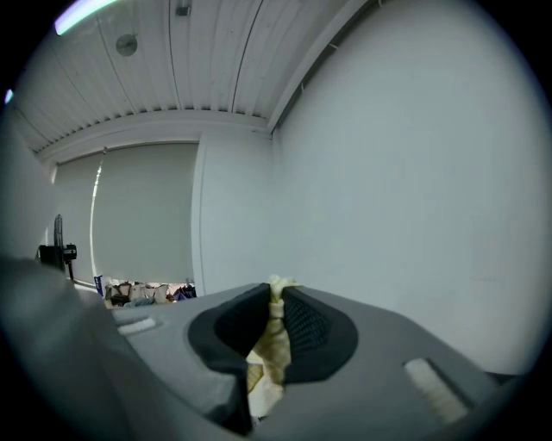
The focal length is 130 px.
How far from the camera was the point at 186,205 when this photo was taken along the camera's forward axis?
55.32 inches

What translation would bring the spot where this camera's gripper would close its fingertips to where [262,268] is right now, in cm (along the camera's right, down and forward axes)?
(-17.7, 51.9, 141.6)

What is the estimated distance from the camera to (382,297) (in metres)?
0.497

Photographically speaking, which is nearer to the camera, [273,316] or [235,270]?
[273,316]

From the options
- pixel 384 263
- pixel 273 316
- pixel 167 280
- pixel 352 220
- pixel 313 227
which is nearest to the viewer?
pixel 273 316

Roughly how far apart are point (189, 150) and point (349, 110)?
1891 millimetres

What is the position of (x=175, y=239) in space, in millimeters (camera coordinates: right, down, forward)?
(-1233, 213, 1326)

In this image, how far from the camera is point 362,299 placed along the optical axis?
60.4 centimetres

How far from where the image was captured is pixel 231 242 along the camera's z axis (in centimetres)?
142.6

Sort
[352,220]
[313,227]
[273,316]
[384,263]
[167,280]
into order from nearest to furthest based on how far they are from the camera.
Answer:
[273,316], [384,263], [352,220], [313,227], [167,280]

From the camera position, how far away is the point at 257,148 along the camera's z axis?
5.435 ft

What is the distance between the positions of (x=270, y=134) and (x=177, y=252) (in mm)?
2064

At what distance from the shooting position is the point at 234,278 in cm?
138.8

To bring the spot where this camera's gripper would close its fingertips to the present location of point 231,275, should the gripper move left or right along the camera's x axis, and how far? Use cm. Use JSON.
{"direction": "left", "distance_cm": 52.3}

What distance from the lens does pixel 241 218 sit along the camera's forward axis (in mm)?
1494

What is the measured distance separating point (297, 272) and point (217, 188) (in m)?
1.295

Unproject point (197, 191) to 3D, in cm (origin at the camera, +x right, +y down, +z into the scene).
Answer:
(-91.6, -34.2, 133.7)

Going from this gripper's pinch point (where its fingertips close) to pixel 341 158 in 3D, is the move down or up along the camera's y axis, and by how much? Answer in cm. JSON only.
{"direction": "up", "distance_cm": 46.4}

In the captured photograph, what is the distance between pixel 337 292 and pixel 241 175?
156.8 centimetres

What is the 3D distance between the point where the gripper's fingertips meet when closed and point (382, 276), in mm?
706

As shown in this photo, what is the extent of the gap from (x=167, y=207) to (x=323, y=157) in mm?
1785

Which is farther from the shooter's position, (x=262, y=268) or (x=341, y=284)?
(x=262, y=268)

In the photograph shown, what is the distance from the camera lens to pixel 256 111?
1499 millimetres

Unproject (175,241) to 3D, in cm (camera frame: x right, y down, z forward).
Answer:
(-123.3, 24.4, 132.4)

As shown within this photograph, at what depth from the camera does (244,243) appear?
58.19 inches

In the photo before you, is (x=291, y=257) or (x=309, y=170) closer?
(x=309, y=170)

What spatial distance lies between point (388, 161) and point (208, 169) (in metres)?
1.685
